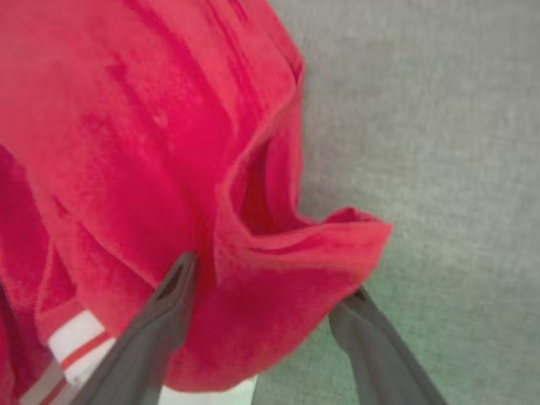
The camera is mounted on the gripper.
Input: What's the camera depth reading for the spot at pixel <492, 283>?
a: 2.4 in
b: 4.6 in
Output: b
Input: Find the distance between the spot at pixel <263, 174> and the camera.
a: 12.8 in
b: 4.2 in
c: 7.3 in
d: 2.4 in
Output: b
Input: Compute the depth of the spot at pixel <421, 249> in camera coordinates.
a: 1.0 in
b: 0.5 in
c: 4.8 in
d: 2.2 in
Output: c
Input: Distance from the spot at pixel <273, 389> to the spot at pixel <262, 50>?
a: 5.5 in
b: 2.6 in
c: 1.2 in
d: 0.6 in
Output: a
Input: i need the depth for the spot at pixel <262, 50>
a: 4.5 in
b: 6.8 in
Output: a
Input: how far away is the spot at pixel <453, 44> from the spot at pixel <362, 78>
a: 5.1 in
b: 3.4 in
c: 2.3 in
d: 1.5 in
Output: d
